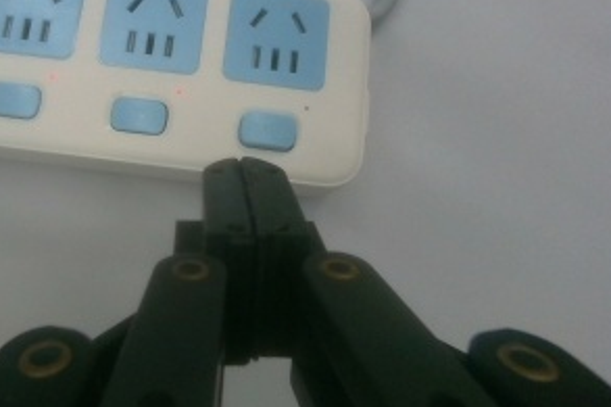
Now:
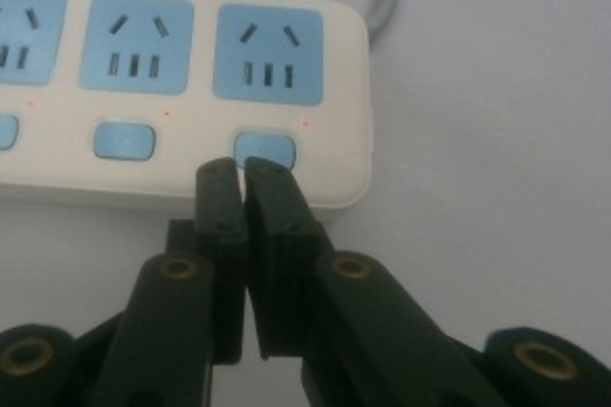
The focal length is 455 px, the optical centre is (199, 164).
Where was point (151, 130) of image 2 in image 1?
[164, 107]
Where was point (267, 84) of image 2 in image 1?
[274, 68]
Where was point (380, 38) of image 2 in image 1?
[383, 23]
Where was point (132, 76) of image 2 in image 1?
[148, 54]
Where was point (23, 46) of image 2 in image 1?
[45, 20]
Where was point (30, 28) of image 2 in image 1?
[51, 2]
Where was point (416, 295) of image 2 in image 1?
[394, 265]
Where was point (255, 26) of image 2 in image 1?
[265, 11]
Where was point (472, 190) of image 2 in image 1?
[455, 173]
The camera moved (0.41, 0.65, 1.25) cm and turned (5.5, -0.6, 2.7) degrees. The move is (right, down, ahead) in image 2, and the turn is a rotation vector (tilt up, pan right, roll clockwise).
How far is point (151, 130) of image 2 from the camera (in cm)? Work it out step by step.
In image 1: (164, 107)
Lens distortion: small
Corrected for the turn = (164, 107) rotated by (-5.5, 0.6, -2.7) degrees = (167, 153)
Disparity in y = 153 - 130 = 23 px
Pixels from centre = 153 - 164 = -11 px
Depth = (focal length × move down - pixels from centre × move ahead) / disparity = (455 × 0.65 - (-11) × 1.25) / 23 = (295.75 - (-13.75)) / 23 = 309.5 / 23 = 13.5 cm
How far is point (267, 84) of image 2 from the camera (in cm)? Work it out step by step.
In image 1: (274, 68)
Lens distortion: small
Corrected for the turn = (274, 68) rotated by (-5.5, 0.6, -2.7) degrees = (274, 109)
Disparity in y = 109 - 84 = 25 px
Pixels from centre = 109 - 164 = -55 px
Depth = (focal length × move down - pixels from centre × move ahead) / disparity = (455 × 0.65 - (-55) × 1.25) / 25 = (295.75 - (-68.75)) / 25 = 364.5 / 25 = 14.6 cm
